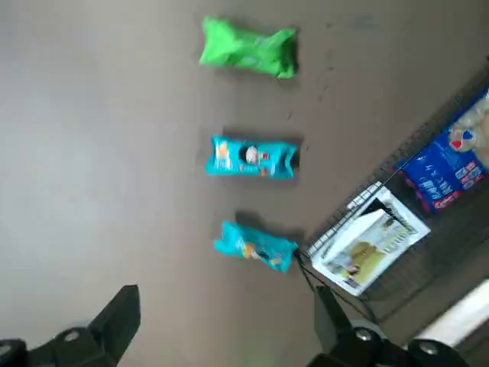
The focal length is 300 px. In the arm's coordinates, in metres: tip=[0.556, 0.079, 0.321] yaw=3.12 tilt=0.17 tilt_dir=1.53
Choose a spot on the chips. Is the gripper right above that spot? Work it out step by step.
Chips: pixel (252, 160)
Going straight down, the gripper lands at: (240, 169)
Offset right in the image: about 0.017 m
Offset up in the image: about 0.012 m
Image right, in the arm's axes = (cos(yaw), sin(yaw)) = (cos(3.12), sin(3.12)) = (-1.000, 0.022)
Image up, in the arm's axes = (-sin(yaw), cos(yaw)) = (-0.022, -1.000)
Move = offset right * image right + offset up * image up = 0.017 * (-1.000, 0.022) + 0.012 * (-0.022, -1.000) = (-0.017, -0.012) m
Target = tip + move = (0.556, 0.079) + (-0.017, -0.012) = (0.539, 0.067) m
Length of the move = sqrt((-0.017)^2 + (-0.012)^2) = 0.021 m
Lined up (within 0.02 m)? 0.021 >= 0.02, so no
